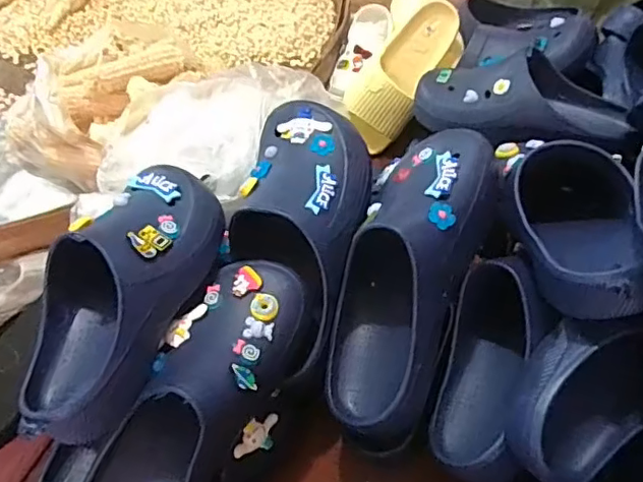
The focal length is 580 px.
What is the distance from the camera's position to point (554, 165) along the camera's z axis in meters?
0.64

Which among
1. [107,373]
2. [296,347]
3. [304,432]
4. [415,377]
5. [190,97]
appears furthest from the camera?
[190,97]

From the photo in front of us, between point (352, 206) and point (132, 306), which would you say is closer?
point (132, 306)

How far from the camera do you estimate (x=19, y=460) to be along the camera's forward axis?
0.59 m

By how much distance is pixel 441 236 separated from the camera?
515mm

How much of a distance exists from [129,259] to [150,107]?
29.0 centimetres

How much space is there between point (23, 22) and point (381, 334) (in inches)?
39.08

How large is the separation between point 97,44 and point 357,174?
1.394 ft

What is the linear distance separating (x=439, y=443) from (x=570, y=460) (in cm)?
10.7

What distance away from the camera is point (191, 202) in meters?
0.54

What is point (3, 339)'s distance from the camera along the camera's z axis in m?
0.67

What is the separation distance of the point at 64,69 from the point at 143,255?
433mm

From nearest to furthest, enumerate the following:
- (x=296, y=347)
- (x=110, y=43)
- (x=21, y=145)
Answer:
(x=296, y=347), (x=110, y=43), (x=21, y=145)

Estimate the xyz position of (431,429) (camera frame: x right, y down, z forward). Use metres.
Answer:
(0.101, 0.172, 0.533)

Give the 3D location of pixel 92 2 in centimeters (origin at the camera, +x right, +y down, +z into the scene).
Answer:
(-45.1, -46.9, 114.7)

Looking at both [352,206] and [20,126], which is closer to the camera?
[352,206]

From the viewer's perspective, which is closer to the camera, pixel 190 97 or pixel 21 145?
pixel 190 97

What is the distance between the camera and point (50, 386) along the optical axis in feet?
1.55

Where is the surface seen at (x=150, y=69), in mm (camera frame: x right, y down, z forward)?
(-217, -217, 741)

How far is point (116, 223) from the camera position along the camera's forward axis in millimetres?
496

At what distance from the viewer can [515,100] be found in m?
0.72

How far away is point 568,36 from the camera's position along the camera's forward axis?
31.74 inches

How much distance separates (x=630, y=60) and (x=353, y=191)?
41.5cm
